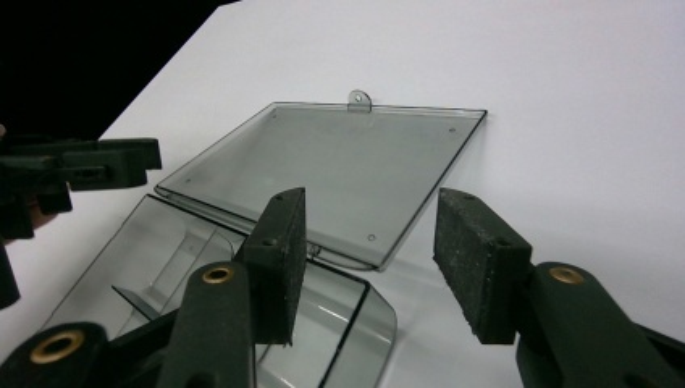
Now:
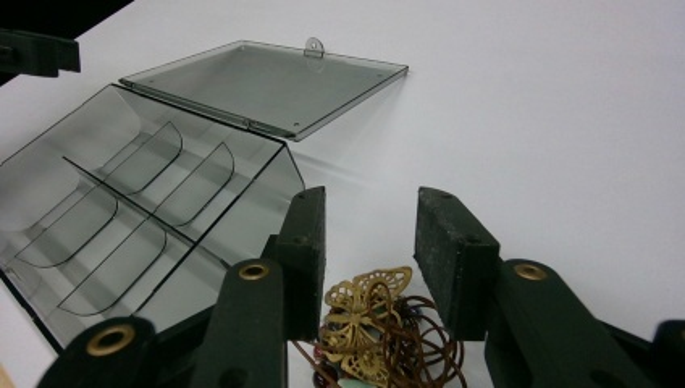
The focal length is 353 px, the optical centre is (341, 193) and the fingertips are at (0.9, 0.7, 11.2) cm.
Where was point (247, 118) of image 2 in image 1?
[311, 243]
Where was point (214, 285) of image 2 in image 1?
out of view
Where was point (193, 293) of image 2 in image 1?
out of view
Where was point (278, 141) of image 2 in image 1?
[359, 280]
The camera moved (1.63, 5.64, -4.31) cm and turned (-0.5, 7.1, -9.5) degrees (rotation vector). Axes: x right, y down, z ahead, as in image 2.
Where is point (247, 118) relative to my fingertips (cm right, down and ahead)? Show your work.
In image 1: (311, 243)
Lens distortion: small
Corrected for the turn = (311, 243) rotated by (0.5, -7.1, 9.5) degrees = (259, 231)
Shift in y = 231 - 118 = 113 px
Pixels from centre = 231 - 193 = 38 px
Depth = (focal length * move down - pixels from centre * move ahead) / shift = (353 * 5.64 - 38 * (-4.31)) / 113 = (1990.92 - (-163.78)) / 113 = 2154.7 / 113 = 19.1 cm
Right of the camera = (x - centre x) * depth / focal length = (247 - 341) * 19.1 / 353 = -5.1 cm
Down from the camera = (y - centre y) * depth / focal length = (118 - 193) * 19.1 / 353 = -4.1 cm
From the fingertips = (right, down, depth) - fingertips = (-5.1, -4.1, 19.1) - (0.9, 0.7, 11.2) = (-6.0, -4.8, 7.9) cm
Would closing now pinch that exact spot? no
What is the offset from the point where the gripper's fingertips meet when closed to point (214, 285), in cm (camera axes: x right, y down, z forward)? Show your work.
In image 1: out of view, so can't triangulate
Estimated depth: about 16.2 cm
Right of the camera = (x - centre x) * depth / focal length = (214 - 341) * 16.2 / 353 = -5.8 cm
Down from the camera = (y - centre y) * depth / focal length = (285 - 193) * 16.2 / 353 = 4.2 cm
From the fingertips = (right, down, depth) - fingertips = (-5.8, 4.2, 16.2) - (0.9, 0.7, 11.2) = (-6.7, 3.5, 5.0) cm
Would closing now pinch that exact spot? no
